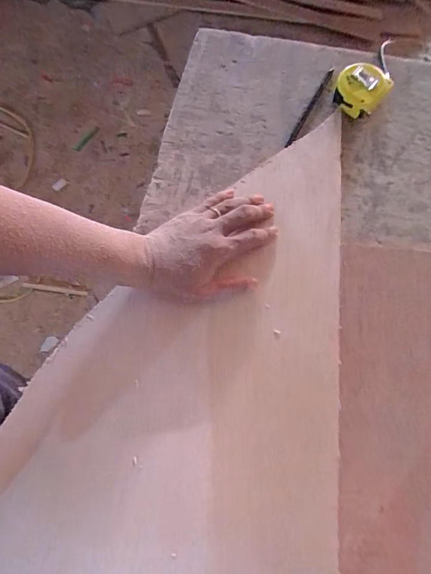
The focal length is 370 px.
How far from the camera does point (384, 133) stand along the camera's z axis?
47.7 centimetres

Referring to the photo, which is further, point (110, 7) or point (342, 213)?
point (110, 7)

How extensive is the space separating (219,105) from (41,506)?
52.1 cm

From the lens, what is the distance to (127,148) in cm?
142.2

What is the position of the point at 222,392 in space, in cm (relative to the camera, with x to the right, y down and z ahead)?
(0.8, 11.9, 41.3)

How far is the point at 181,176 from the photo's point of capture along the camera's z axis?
483 mm

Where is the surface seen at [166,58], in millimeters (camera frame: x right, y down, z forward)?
(-200, -938, 1503)

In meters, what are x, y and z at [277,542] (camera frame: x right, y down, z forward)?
(0.063, 0.258, 0.369)

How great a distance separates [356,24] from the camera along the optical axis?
1.160 meters

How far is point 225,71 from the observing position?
507mm

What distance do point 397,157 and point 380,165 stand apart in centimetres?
2.5

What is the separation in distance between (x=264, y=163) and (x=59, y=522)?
47.2 cm

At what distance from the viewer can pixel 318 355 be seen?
41.5 cm

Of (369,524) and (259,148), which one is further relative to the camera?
(259,148)

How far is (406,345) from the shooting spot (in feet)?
1.352

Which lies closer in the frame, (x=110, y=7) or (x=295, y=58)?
(x=295, y=58)

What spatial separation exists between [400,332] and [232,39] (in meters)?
0.458

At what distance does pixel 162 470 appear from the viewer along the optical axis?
0.390 m

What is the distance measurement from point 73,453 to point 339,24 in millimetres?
1397

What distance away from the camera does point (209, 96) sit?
0.500 meters

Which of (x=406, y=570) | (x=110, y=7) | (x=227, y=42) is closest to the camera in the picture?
(x=406, y=570)

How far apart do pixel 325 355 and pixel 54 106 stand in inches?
59.62

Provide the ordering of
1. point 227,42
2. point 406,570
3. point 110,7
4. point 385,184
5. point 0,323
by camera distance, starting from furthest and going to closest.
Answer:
point 110,7
point 0,323
point 227,42
point 385,184
point 406,570
